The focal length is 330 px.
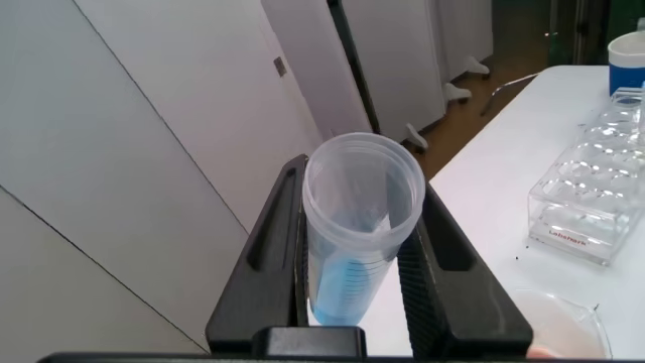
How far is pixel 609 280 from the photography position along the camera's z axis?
1.095 ft

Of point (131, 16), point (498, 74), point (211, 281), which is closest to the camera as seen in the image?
point (131, 16)

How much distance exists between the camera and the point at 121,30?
805 mm

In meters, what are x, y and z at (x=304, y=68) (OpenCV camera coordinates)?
(-0.039, -0.364, 1.056)

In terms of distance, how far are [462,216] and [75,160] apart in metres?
0.94

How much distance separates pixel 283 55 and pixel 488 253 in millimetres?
651

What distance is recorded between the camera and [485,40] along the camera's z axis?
2103mm

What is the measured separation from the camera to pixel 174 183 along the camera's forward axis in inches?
40.19

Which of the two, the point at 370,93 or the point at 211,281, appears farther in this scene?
the point at 370,93

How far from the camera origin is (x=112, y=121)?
877 millimetres

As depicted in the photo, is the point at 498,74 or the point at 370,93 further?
the point at 498,74

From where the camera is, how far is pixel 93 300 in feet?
3.14

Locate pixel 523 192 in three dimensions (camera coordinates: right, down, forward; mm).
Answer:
(292, 17, 456)

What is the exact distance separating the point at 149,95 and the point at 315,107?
0.52 metres

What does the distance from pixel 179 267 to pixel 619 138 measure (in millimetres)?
1152

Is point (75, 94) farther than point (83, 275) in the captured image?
No

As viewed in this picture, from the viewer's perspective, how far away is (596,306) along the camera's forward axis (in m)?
0.32

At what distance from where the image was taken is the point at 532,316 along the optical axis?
0.34 m

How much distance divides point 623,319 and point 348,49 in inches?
56.42

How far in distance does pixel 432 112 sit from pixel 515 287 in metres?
1.58

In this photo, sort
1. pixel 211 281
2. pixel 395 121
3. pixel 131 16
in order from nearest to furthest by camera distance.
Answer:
pixel 131 16
pixel 211 281
pixel 395 121

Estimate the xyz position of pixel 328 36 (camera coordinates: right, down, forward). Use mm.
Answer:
(35, -442, 1001)

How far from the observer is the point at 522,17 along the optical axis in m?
2.44
